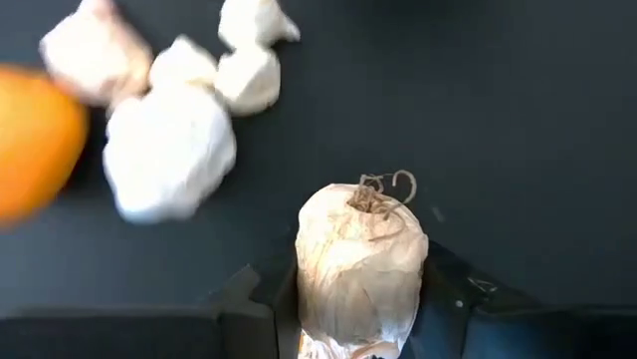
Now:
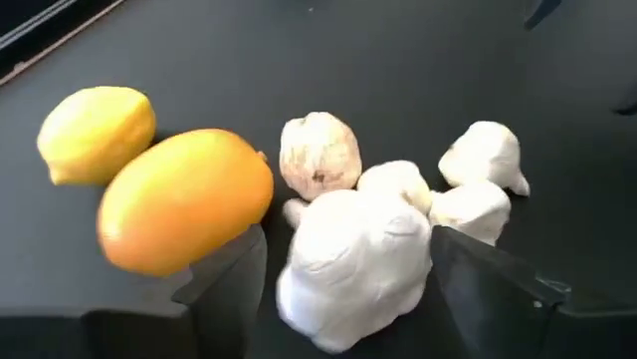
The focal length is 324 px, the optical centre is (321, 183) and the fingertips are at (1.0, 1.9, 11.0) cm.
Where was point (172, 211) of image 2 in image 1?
out of view
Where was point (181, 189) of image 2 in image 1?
out of view
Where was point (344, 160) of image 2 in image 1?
[125, 60]
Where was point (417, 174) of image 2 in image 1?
[194, 55]
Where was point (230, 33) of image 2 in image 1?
out of view
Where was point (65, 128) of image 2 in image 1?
out of view
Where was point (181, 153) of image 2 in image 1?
out of view
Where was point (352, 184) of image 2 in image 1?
[143, 83]
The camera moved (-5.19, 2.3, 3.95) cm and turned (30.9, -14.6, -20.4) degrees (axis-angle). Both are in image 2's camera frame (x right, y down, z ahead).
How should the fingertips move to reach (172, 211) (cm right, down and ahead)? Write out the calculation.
In image 1: out of view, so can't triangulate
Depth by eye ≈ 13.3 cm
Right of the camera = (x − centre x) × depth / focal length = (172 − 321) × 13.3 / 324 = -6.1 cm
Down from the camera = (y − centre y) × depth / focal length = (211 − 183) × 13.3 / 324 = 1.1 cm
From the fingertips = (right, down, depth) − fingertips = (-6.1, 1.1, 13.3) − (1.0, 1.9, 11.0) = (-7.1, -0.8, 2.3) cm
Between the fingers? no
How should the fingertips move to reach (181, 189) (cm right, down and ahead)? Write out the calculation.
In image 1: out of view, so can't triangulate
Depth by eye ≈ 13.5 cm
Right of the camera = (x − centre x) × depth / focal length = (181 − 321) × 13.5 / 324 = -5.8 cm
Down from the camera = (y − centre y) × depth / focal length = (189 − 183) × 13.5 / 324 = 0.2 cm
From the fingertips = (right, down, depth) − fingertips = (-5.8, 0.2, 13.5) − (1.0, 1.9, 11.0) = (-6.8, -1.7, 2.5) cm
Between the fingers? no
